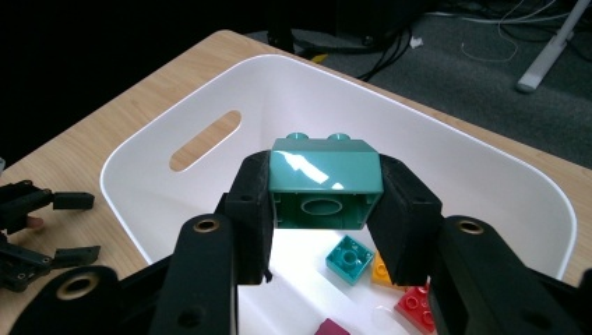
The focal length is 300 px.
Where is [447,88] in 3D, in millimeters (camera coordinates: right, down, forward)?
(682, -353, 1352)

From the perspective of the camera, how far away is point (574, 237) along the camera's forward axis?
14.3cm

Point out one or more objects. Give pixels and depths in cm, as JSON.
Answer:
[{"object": "teal brick", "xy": [326, 183], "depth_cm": 9.2}]

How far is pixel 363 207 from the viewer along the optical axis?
99 mm

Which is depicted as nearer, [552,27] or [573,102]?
[573,102]

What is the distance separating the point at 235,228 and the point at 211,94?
210mm

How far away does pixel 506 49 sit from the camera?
1.46 m

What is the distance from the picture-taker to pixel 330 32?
163.1cm

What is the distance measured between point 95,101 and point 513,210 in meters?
0.84

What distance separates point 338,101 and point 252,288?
0.19 meters

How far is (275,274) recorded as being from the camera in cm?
29.8

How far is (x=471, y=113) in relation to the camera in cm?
125.0

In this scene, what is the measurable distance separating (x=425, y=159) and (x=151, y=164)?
21.7 cm

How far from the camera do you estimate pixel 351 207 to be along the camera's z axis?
109mm

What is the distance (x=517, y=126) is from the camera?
1185 mm

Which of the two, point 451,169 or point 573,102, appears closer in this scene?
point 451,169

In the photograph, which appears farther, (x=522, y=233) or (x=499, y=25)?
(x=499, y=25)

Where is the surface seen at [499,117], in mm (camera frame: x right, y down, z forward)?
(824, -200, 1217)
